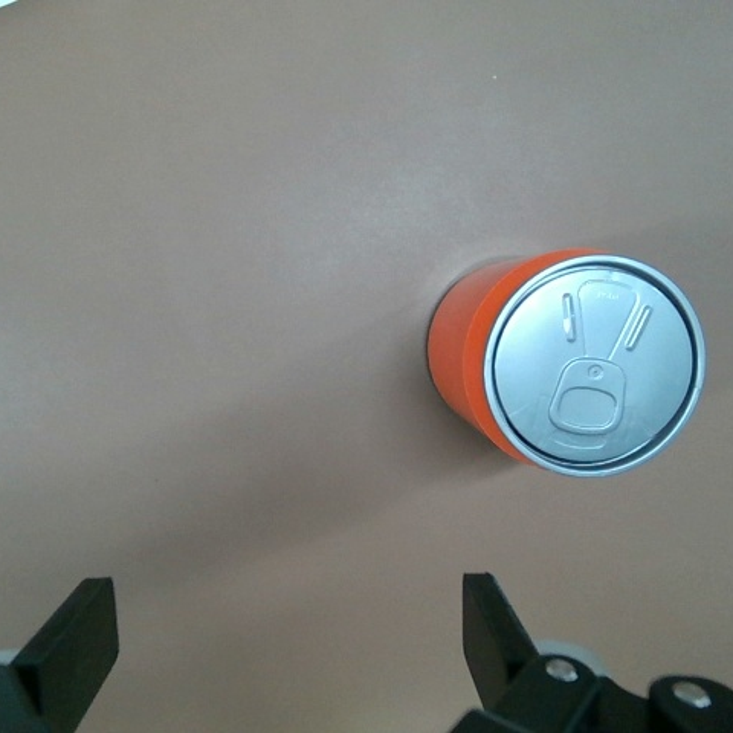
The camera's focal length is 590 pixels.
To be level with the can, the gripper must still advance 0.274 meters.
The side offset from the fingertips to the can works out to 0.188 meters to the right.
In this camera frame, the fingers aim at the can once they move up.
